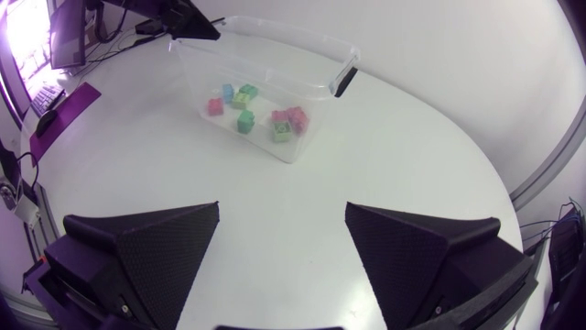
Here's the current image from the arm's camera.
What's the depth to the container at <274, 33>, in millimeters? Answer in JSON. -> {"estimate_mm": 362}
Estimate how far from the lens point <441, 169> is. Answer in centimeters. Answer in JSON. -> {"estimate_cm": 39.4}
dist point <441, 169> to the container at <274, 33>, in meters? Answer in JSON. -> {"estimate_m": 0.482}
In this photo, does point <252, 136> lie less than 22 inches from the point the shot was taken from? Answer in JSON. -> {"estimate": true}
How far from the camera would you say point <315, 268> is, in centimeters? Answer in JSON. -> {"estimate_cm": 25.5}
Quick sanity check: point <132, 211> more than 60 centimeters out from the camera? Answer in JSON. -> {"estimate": false}
